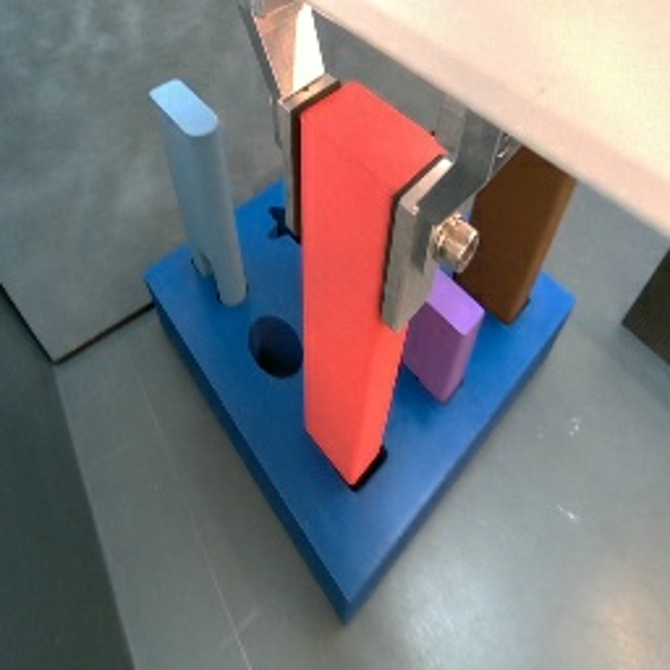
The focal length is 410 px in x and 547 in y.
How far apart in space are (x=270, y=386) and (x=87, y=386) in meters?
0.164

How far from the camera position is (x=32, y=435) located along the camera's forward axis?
0.258 m

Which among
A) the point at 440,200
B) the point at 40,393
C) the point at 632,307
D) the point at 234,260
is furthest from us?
the point at 632,307

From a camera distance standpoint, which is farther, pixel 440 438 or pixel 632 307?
pixel 632 307

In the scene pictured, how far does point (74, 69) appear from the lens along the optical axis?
31.6 centimetres

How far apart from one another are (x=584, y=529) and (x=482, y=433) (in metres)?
0.087

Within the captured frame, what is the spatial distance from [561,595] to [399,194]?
238 mm

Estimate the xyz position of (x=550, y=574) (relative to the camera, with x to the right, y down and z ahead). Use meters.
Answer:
(0.140, 0.111, 0.255)

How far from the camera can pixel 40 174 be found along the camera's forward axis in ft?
1.017

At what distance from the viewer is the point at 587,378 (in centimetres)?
32.4

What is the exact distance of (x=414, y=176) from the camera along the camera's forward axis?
111 mm

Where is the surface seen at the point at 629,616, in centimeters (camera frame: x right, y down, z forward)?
(18.1, 12.5, 24.3)

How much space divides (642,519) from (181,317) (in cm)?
33.0

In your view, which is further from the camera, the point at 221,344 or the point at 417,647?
the point at 221,344

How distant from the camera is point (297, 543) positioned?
251 mm

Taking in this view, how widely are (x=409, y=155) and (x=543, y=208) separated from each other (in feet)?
0.499

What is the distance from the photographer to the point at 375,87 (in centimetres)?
44.0

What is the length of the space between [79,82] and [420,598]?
37.5 cm

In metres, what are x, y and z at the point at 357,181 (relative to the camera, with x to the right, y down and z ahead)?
(0.009, -0.033, 0.117)

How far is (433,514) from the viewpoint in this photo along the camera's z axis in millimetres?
273

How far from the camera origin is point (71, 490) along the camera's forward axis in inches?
10.49

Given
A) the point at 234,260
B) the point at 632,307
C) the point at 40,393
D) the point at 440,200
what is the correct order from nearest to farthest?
the point at 440,200, the point at 234,260, the point at 40,393, the point at 632,307

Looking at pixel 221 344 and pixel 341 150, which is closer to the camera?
pixel 341 150
